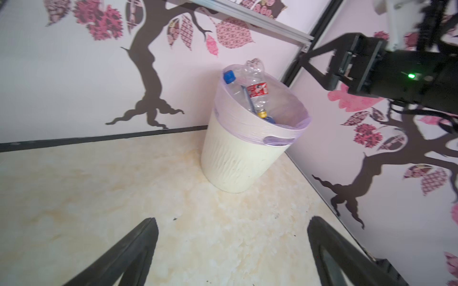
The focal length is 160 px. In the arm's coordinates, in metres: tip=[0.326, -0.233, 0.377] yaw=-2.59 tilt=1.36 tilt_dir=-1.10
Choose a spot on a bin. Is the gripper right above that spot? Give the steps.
Bin: pixel (233, 161)
Going straight down, the gripper lands: below the image
Gap right in the image ≈ 0.088 m
Gap up in the image ≈ 0.257 m
Image right, in the arm's axes = (cos(yaw), sin(yaw)) = (cos(-2.59), sin(-2.59)) = (-0.852, -0.524)
Image up, in the arm's axes = (-sin(yaw), cos(yaw)) = (0.524, -0.852)
Move = gap right × image right + gap up × image up = 0.088 × (-0.852, -0.524) + 0.257 × (0.524, -0.852) = (0.060, -0.265) m
New position = tip + move = (0.326, -0.233) + (0.060, -0.265) = (0.386, -0.498) m
Distance to move = √(0.060² + (-0.265)²) = 0.272 m
Lined up (within 0.02 m)? 0.272 ≥ 0.02, so no
